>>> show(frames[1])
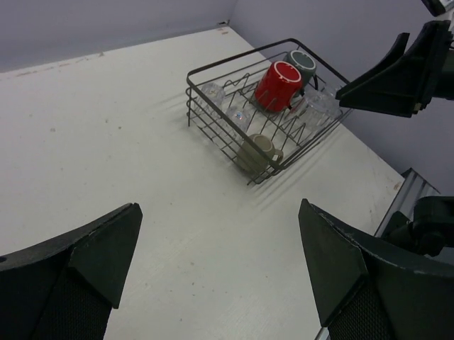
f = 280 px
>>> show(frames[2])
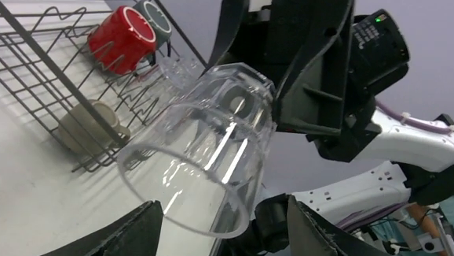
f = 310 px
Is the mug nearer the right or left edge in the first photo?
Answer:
right
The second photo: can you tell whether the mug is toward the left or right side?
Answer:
left
